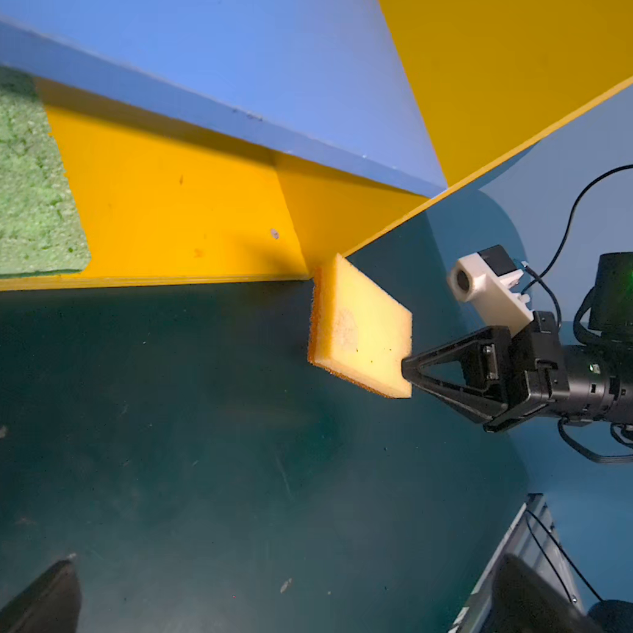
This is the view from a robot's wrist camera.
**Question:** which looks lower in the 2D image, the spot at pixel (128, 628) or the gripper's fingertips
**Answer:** the spot at pixel (128, 628)

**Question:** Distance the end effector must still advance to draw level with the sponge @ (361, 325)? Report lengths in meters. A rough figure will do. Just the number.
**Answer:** 0.21

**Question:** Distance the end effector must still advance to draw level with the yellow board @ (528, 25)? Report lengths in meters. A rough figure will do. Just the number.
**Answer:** 0.23

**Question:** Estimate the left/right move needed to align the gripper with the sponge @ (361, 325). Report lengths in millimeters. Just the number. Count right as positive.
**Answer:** 58

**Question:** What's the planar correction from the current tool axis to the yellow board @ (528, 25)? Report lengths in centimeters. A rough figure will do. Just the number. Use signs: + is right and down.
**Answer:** (15, -13)

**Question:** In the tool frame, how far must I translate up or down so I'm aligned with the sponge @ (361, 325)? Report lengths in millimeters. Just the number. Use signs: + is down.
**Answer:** 37

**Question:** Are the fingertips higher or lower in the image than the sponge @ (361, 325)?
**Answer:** lower

